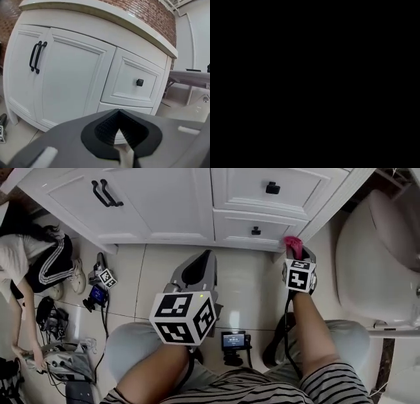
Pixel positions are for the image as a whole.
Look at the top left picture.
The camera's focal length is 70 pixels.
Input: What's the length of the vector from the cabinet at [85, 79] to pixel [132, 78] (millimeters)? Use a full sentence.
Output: The real-world distance between the cabinet at [85, 79] and pixel [132, 78] is approximately 187 millimeters.
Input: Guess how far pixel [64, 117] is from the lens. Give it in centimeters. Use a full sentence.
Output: Pixel [64, 117] sits 26.9 centimeters from the camera.
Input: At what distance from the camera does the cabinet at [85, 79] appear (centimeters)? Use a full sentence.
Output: The camera sees the cabinet at [85, 79] at a depth of 24.5 centimeters.
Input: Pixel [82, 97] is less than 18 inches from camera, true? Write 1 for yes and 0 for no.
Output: 1
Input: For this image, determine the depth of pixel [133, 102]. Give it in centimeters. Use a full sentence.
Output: The range from the camera to pixel [133, 102] is 28.5 centimeters.
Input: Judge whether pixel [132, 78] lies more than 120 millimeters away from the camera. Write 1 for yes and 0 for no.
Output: 1
